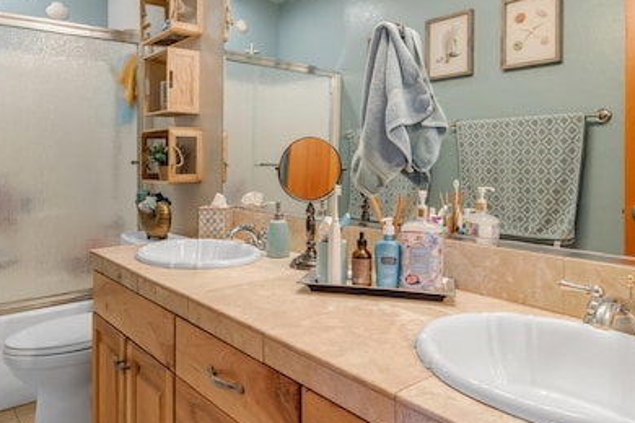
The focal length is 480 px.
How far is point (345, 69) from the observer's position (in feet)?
4.73

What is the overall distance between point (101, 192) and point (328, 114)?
159 cm

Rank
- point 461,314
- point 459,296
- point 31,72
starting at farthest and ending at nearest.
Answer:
point 31,72, point 459,296, point 461,314

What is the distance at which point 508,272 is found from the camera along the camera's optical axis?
1.10 meters

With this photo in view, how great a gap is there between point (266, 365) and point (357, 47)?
0.96m

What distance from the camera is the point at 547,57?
1058 millimetres

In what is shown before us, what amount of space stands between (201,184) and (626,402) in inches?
68.6

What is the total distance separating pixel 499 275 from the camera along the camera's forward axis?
1.11 meters

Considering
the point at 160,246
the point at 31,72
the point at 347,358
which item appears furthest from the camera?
the point at 31,72

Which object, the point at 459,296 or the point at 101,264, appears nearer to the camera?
the point at 459,296

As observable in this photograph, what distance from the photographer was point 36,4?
2731mm

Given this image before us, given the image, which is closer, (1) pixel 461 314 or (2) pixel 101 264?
(1) pixel 461 314

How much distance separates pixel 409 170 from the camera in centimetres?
129

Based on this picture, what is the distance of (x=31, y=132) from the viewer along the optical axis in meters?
2.27

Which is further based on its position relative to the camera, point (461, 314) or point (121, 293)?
point (121, 293)

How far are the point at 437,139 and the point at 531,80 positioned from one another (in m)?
0.26

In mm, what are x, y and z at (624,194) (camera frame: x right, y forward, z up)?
(611, 988, 39)

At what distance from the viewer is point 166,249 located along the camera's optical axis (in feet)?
5.41

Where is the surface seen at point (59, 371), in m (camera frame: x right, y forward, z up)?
(-0.95, 1.76, -0.58)

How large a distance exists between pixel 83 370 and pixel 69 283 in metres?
0.80

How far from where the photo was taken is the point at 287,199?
69.4 inches

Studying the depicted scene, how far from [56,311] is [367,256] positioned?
6.17ft

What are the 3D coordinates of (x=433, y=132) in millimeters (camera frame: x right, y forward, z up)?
(299, 1239, 208)
